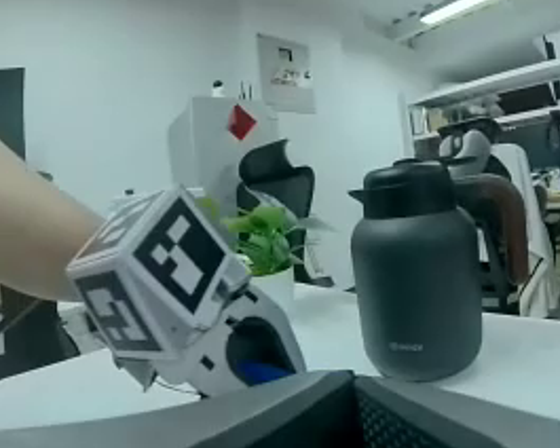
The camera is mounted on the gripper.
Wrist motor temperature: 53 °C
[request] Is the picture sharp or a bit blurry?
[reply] A bit blurry
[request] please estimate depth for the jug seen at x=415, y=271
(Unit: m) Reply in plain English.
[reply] The distance between the lens and the jug seen at x=415, y=271 is 0.26 metres.
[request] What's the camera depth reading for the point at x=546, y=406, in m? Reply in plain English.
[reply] The camera is separated from the point at x=546, y=406 by 0.18 metres.
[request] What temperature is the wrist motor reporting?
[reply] 53 °C
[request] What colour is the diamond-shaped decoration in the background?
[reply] Red
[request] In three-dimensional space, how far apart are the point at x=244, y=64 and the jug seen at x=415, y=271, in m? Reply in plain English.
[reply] The point at x=244, y=64 and the jug seen at x=415, y=271 are 2.29 metres apart.
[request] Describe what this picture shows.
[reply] An office with a white table holding a dark insulated jug, a potted green plant and a white device with black-and-white square markers, with office chairs and shelves behind.
